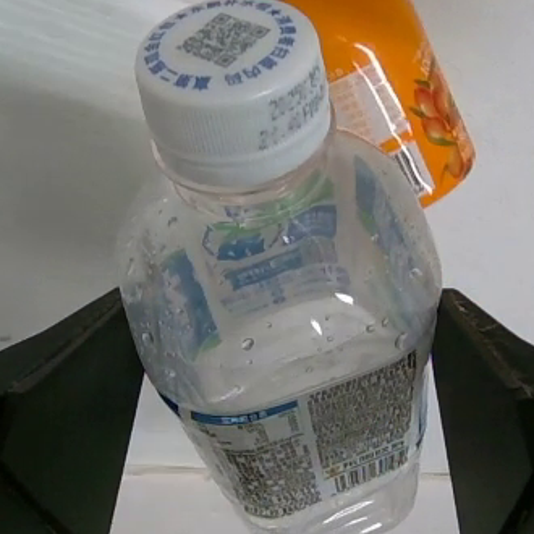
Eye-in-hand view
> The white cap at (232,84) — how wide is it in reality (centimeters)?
Around 3.1 cm across.
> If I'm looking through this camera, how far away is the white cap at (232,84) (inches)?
It's 3.9 in away.
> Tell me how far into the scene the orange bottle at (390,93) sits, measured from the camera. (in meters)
0.222 m from the camera.
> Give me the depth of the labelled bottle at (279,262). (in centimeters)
Close to 12.0 cm.
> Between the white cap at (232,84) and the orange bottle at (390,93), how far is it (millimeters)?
131 mm or so.
